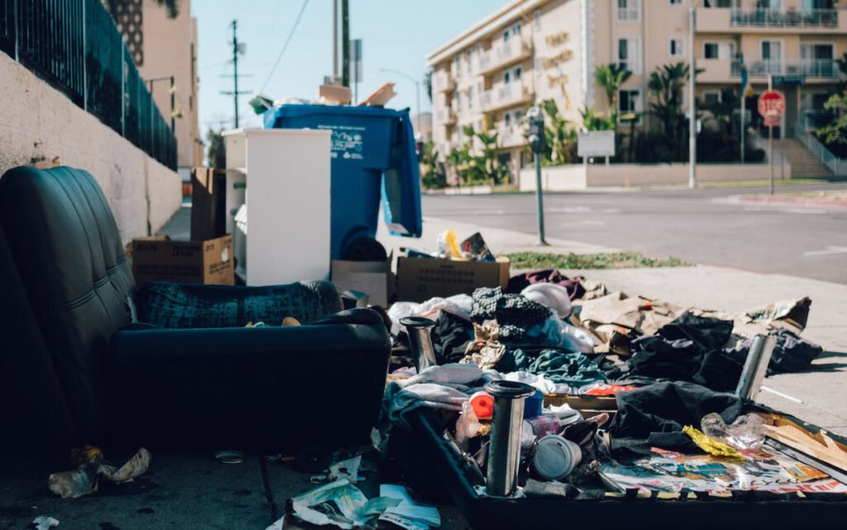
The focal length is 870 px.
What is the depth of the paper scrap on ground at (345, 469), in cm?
325.6
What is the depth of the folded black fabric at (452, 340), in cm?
543.4
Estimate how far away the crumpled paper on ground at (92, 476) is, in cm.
302.9
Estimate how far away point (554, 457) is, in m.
3.018
